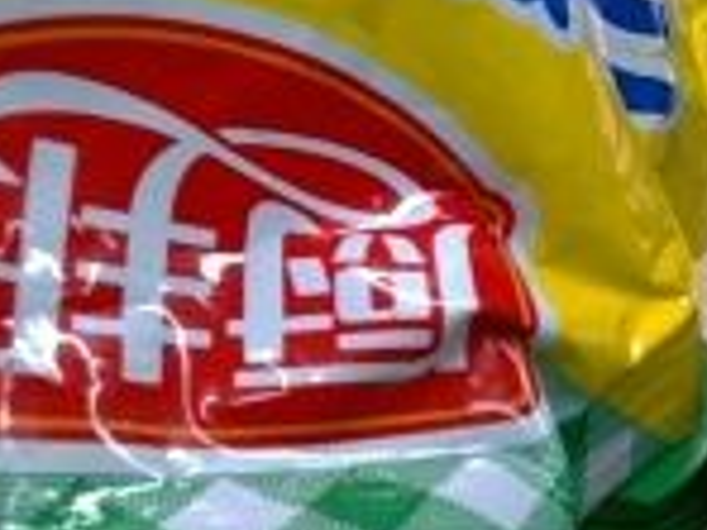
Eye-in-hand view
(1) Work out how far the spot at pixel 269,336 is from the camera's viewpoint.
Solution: 6.6 centimetres.
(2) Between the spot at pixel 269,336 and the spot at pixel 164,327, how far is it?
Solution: 0.6 centimetres.
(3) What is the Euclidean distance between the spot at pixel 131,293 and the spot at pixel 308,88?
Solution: 1.7 centimetres.
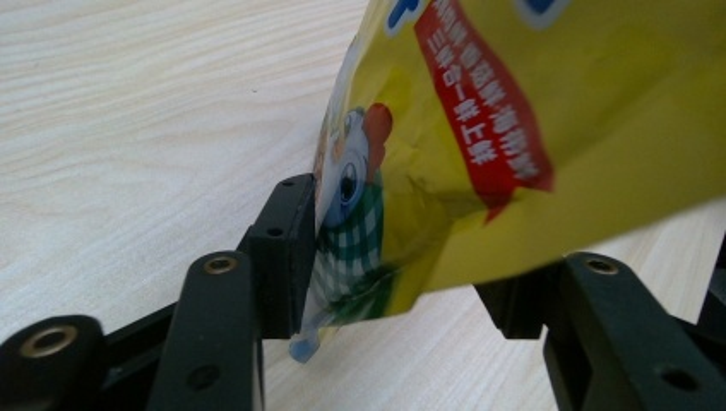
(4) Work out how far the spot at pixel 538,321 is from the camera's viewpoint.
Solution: 8.0 centimetres.
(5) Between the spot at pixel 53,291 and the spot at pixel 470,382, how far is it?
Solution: 16.5 centimetres.
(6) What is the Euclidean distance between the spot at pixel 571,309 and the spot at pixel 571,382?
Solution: 1.3 centimetres.
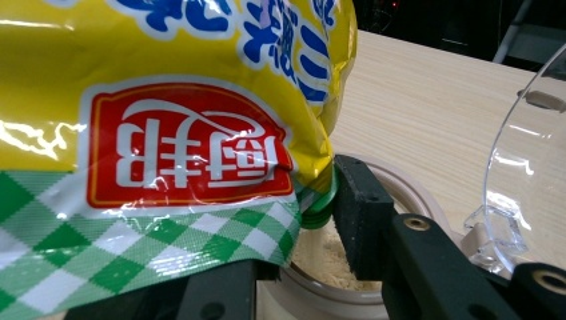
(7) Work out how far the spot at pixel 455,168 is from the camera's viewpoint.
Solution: 27.1 centimetres.
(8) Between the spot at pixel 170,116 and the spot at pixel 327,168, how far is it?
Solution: 4.6 centimetres.
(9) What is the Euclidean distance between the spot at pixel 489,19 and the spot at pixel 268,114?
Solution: 200.5 centimetres.
